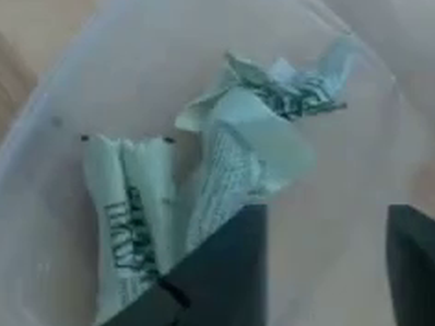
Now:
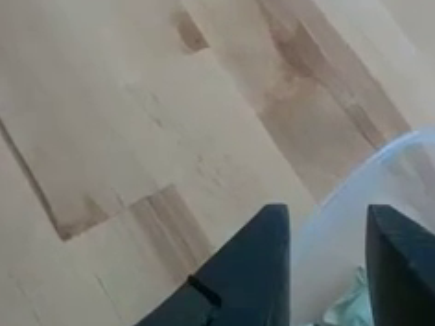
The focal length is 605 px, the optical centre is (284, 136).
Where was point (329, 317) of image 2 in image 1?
[183, 123]
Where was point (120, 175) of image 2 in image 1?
out of view
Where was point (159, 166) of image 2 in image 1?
out of view
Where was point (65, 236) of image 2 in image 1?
out of view
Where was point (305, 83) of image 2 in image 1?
out of view
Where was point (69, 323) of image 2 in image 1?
out of view
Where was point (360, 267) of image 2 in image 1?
[229, 57]
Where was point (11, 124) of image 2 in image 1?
out of view
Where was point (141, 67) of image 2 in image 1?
out of view
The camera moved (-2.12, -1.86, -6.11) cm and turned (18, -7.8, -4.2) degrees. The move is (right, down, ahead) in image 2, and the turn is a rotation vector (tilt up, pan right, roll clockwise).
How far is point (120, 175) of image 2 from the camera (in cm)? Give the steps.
In image 1: out of view, so can't triangulate
Depth ≈ 21.8 cm
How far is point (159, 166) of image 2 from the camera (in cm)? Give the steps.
In image 1: out of view, so can't triangulate
Depth ≈ 22.4 cm
